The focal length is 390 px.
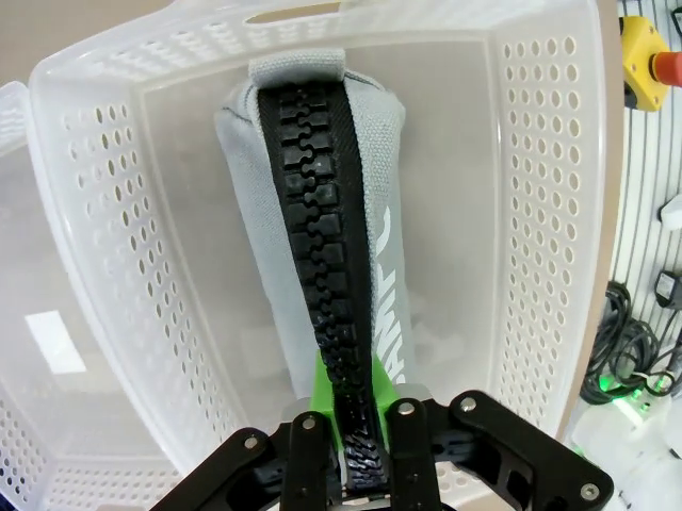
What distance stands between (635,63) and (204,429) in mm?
385

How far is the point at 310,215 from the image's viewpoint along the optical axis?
10.2 cm

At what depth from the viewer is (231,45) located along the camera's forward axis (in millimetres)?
139

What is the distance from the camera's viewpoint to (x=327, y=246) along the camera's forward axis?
0.105m

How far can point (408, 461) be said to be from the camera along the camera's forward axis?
0.283ft

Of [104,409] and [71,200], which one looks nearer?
[71,200]

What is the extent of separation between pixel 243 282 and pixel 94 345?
0.359 feet

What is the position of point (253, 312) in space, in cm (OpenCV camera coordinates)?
(-4.6, 2.7, 21.5)

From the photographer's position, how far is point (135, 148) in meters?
0.163

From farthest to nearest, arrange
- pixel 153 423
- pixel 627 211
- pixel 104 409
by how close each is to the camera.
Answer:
pixel 627 211, pixel 104 409, pixel 153 423

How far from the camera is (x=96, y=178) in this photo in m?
0.136

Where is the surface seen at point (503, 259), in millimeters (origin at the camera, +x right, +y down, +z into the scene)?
(101, -3, 215)

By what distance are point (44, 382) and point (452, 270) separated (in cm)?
28.8

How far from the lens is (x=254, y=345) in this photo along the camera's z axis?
0.224m

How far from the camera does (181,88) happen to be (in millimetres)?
162

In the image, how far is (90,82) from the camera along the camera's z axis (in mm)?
126

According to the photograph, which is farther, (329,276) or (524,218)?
(524,218)

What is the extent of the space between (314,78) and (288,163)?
29 millimetres

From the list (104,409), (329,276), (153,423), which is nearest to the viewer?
(329,276)

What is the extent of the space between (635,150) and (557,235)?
1.161ft

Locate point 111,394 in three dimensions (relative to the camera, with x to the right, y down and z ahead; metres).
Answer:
(-0.152, 0.089, 0.223)

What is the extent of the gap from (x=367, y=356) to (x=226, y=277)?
0.114m
